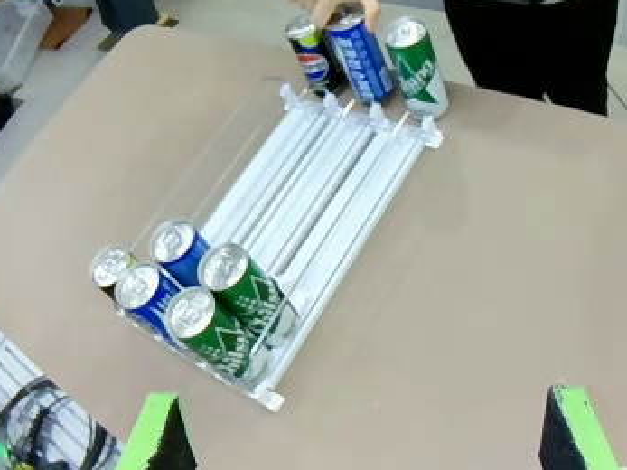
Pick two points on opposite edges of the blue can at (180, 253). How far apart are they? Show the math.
Physical size ≈ 4.8 cm
Edges: (164, 269), (199, 235)
Apparent size = √((199 − 164)² + (269 − 235)²) = 49 px
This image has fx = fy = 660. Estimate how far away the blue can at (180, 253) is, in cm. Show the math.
Distance = focal length × physical size / apparent size = 660 × 4.8 / 49 = 64.7 cm
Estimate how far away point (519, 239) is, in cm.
68.3
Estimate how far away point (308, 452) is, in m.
0.608
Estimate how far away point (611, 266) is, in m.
0.635
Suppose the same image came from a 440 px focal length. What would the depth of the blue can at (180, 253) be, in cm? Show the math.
Distance = focal length × physical size / apparent size = 440 × 4.8 / 49 = 43.1 cm
